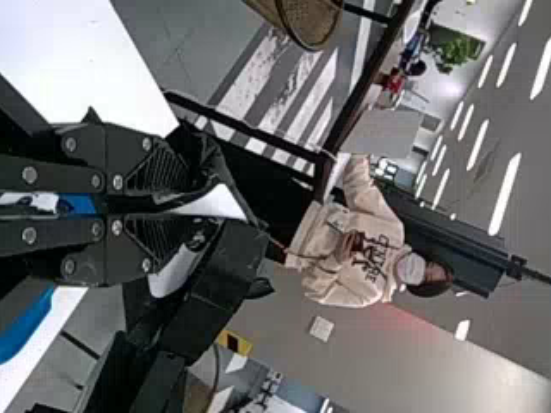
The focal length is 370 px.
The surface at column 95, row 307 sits 2.12 metres from the camera.
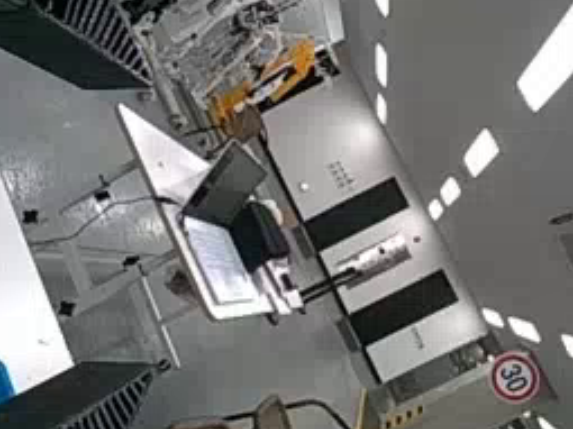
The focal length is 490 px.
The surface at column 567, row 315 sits 5.06 metres from the camera.
